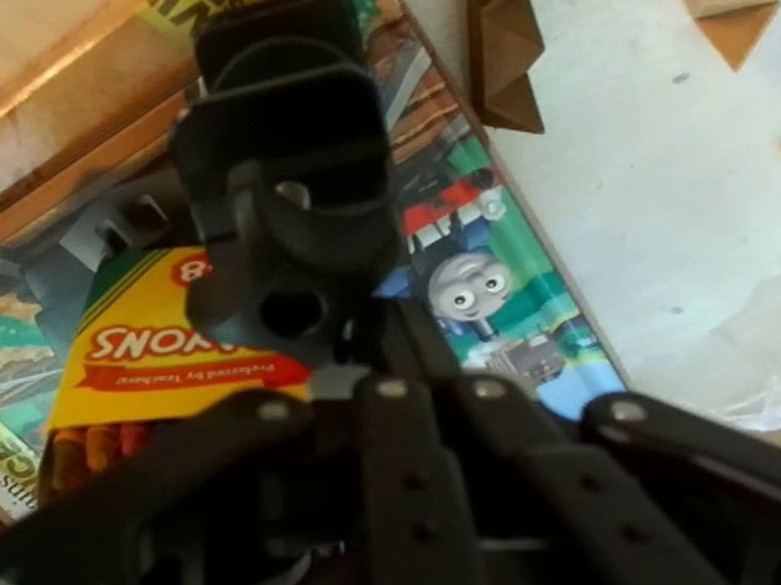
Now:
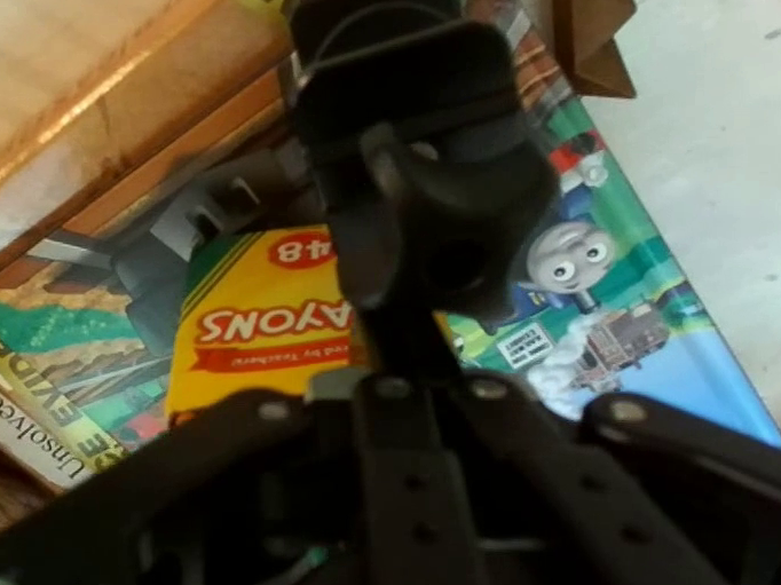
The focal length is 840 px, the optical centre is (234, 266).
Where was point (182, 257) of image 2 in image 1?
[90, 269]
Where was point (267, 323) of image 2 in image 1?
[157, 342]
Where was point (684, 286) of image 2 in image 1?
[579, 319]
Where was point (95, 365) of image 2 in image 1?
[5, 371]
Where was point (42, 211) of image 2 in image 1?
out of view
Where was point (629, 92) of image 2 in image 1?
[538, 127]
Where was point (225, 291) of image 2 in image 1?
[122, 308]
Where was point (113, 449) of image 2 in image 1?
[26, 452]
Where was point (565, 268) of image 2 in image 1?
[464, 297]
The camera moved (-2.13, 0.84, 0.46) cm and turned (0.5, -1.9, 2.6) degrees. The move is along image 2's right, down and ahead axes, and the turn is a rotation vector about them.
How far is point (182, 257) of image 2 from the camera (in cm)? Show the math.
Same point in image 1: (90, 269)
Lens distortion: small
With the camera's turn undone = (90, 269) rotated by (-0.5, 1.9, -2.6) degrees = (119, 282)
Parallax in x = 119 - 182 = -63 px
Pixels from centre = 119 - 234 = -115 px
Depth = (focal length * move right - pixels from centre * move ahead) / parallax = (840 * (-2.13) - (-115) * 0.46) / (-63) = (-1789.2 - (-52.9)) / (-63) = -1736.3 / (-63) = 27.6 cm
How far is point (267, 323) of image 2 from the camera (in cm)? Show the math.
Same point in image 1: (157, 342)
Lens distortion: small
With the camera's turn undone = (157, 342) rotated by (-0.5, 1.9, -2.6) degrees = (189, 352)
Parallax in x = 189 - 267 = -78 px
Pixels from centre = 189 - 234 = -45 px
Depth = (focal length * move right - pixels from centre * move ahead) / parallax = (840 * (-2.13) - (-45) * 0.46) / (-78) = (-1789.2 - (-20.7)) / (-78) = -1768.5 / (-78) = 22.7 cm
